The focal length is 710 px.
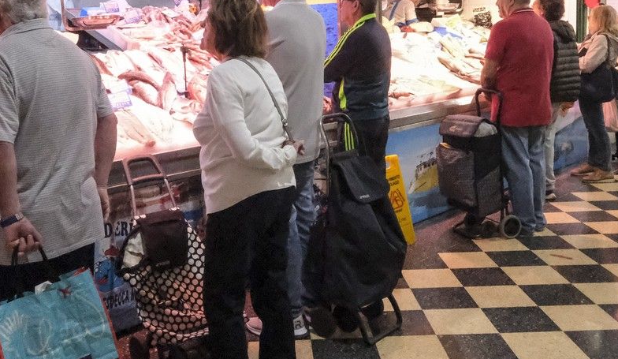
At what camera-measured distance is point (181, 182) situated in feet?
11.8

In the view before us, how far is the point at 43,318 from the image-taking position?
2202 mm

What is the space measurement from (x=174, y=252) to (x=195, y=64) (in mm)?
1824

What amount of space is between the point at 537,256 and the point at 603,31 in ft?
9.16

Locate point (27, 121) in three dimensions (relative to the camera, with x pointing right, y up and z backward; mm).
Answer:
(-891, 181, -2188)

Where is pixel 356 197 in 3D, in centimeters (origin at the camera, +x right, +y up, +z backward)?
(20, -8, -310)

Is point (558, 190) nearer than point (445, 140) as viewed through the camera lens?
No

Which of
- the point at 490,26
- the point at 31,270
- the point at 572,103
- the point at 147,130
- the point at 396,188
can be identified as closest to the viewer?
the point at 31,270

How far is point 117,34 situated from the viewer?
4506 millimetres

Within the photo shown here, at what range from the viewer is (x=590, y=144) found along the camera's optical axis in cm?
701

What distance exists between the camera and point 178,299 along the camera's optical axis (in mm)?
3051

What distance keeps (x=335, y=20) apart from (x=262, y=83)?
8.04 feet

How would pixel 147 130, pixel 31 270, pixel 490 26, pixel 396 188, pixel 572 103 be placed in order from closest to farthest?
pixel 31 270 < pixel 147 130 < pixel 396 188 < pixel 572 103 < pixel 490 26

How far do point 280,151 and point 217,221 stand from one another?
0.33m

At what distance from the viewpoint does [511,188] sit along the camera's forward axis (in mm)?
5233

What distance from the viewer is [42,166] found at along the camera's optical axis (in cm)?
225

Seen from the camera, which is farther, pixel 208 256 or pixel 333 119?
pixel 333 119

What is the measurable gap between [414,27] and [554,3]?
1687 mm

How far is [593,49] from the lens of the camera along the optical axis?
6.53 meters

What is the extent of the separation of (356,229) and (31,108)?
151 centimetres

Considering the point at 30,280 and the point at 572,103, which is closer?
the point at 30,280

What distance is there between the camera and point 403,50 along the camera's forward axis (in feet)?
21.3

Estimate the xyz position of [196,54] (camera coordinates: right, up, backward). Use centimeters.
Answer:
(-71, 79, -441)
